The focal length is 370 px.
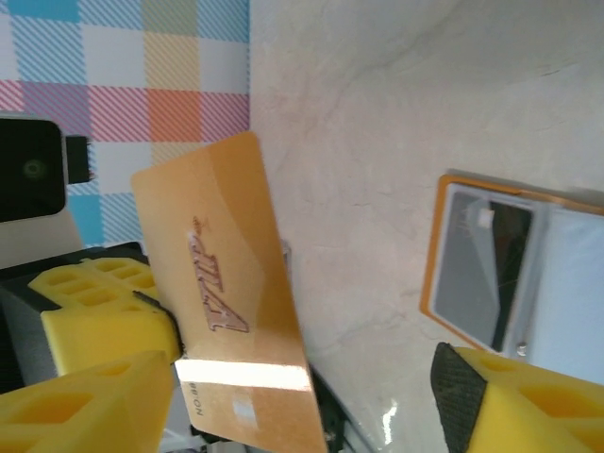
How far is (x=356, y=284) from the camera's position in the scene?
37.1 centimetres

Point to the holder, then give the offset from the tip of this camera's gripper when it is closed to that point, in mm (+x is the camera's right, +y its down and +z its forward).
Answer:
[444, 283], offset (98, 3, 158)

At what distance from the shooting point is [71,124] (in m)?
0.585

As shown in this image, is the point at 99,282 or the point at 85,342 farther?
the point at 99,282

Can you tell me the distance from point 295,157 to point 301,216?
0.077 m

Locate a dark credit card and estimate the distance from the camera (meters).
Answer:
[510, 251], 0.203 meters

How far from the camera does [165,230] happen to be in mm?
109

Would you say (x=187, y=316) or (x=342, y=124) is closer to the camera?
(x=187, y=316)

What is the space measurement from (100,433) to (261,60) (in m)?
0.577

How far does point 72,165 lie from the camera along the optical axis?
0.546ft

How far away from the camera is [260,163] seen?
3.34 inches

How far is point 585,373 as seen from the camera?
0.170m

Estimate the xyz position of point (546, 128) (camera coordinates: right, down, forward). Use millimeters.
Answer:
(128, -51, 189)

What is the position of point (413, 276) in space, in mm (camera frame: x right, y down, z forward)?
(92, 38, 292)

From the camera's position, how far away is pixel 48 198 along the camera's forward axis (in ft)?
0.520

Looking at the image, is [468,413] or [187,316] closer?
[468,413]

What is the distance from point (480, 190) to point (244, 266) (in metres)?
0.178

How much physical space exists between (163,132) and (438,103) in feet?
1.703

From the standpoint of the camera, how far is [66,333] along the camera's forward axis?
0.355ft
